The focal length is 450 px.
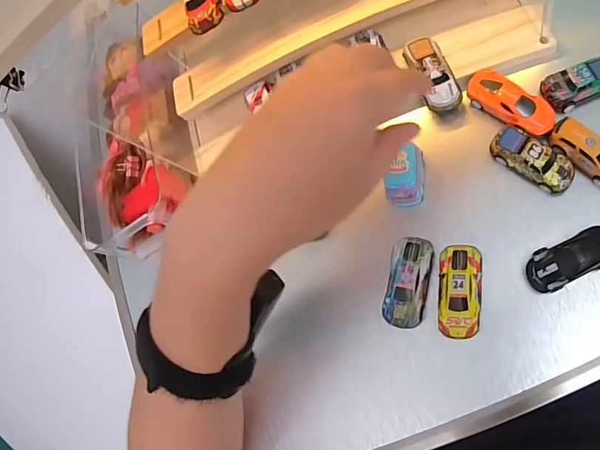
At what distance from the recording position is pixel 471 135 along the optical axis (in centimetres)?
33.2

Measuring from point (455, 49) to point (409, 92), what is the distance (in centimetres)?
13.5

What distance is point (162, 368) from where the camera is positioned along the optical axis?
0.236 m

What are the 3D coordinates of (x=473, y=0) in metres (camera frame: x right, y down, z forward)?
(0.137, -0.199, 0.336)

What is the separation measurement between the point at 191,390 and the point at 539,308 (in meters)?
0.237

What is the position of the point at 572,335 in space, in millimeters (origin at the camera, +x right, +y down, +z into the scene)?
(188, 74, 267)

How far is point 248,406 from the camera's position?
0.366m

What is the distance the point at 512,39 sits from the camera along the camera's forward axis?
0.321 meters

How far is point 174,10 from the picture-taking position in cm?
36.1

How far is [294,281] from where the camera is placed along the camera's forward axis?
0.376 m

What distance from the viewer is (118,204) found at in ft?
1.307

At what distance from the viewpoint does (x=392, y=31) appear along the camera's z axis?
35.2 cm

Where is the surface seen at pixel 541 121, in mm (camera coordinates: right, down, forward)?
(175, -84, 298)

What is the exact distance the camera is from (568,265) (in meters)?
0.269
